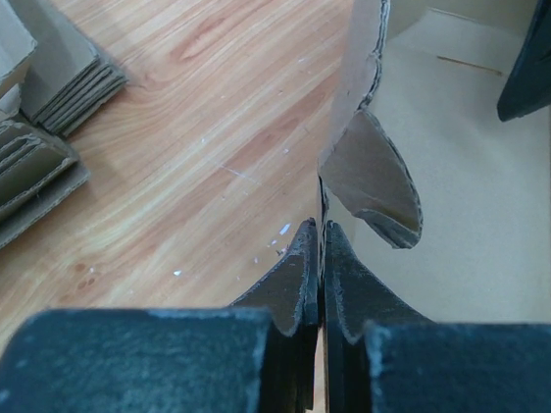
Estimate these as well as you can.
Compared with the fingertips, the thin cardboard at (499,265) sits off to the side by 0.108 m to the right.
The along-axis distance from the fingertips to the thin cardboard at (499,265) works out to 0.044 m.
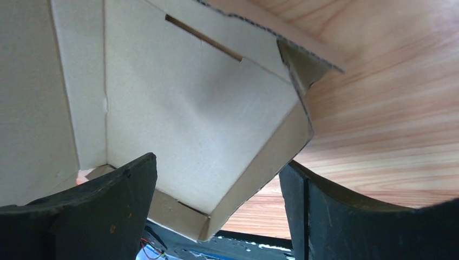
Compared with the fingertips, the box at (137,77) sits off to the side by 0.056 m to the left.
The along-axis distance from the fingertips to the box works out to 0.047 m.
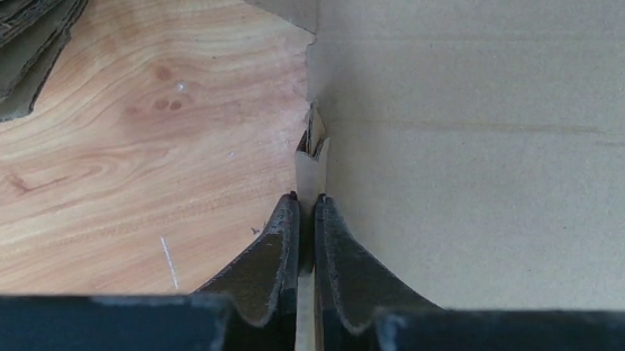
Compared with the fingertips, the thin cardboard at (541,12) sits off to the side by 0.066 m to the right.
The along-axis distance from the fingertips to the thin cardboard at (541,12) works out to 0.036 m.
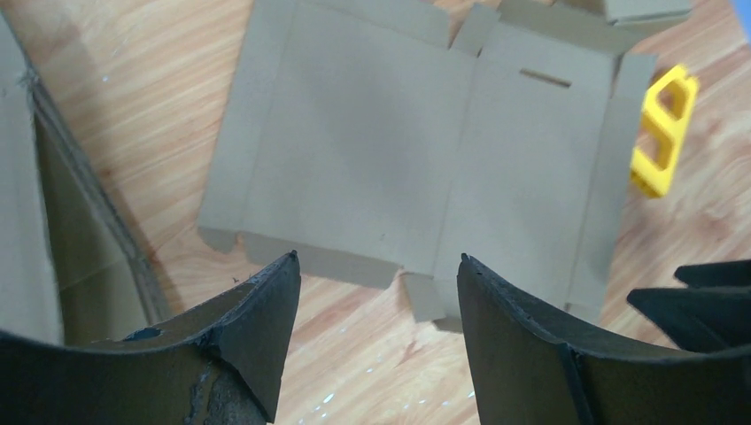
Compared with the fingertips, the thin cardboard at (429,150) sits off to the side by 0.041 m to the right.
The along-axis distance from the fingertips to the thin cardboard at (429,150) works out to 0.169 m.
